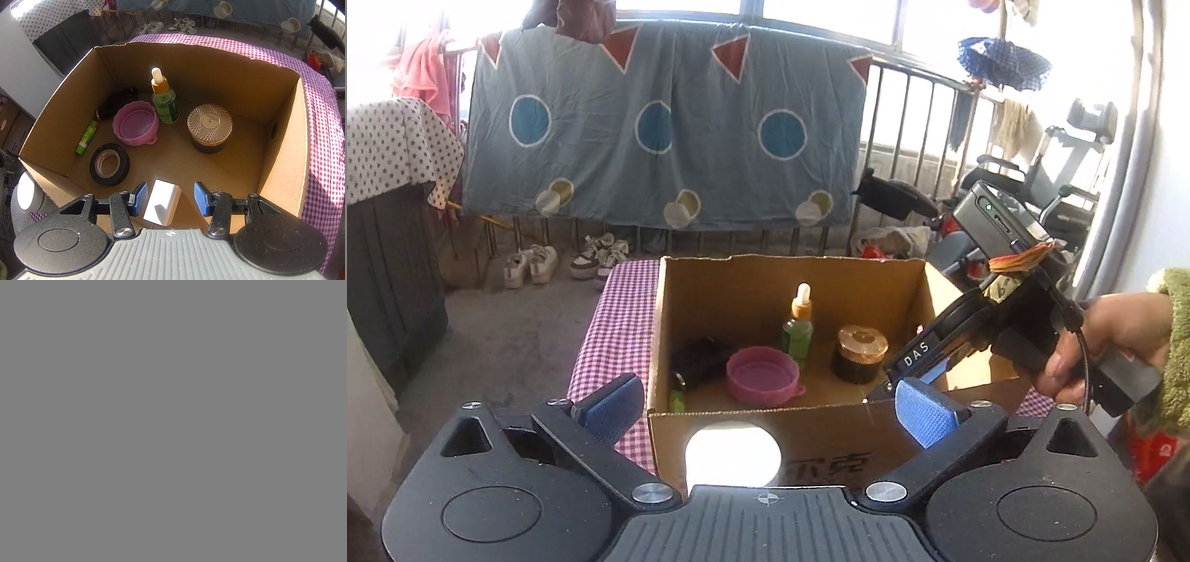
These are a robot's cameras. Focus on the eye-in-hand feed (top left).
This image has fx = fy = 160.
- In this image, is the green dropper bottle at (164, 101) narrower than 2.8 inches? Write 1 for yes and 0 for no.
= 1
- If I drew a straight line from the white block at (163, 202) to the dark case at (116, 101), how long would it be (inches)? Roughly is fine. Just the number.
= 8
